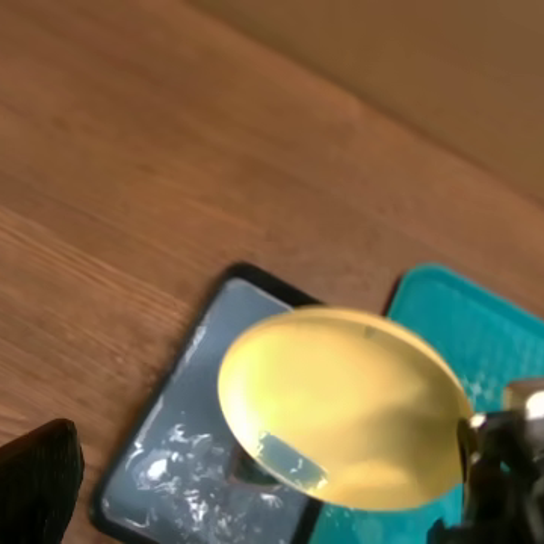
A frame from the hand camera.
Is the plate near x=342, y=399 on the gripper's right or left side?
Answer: Hmm, right.
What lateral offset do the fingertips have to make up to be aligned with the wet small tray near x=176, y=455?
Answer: 13.5 centimeters left.
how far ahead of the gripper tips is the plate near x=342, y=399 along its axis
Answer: 21.2 centimeters from the fingertips.
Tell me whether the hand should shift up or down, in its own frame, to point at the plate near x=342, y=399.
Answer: The gripper should go down.
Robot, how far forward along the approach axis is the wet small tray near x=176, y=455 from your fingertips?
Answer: 26.3 centimeters more.
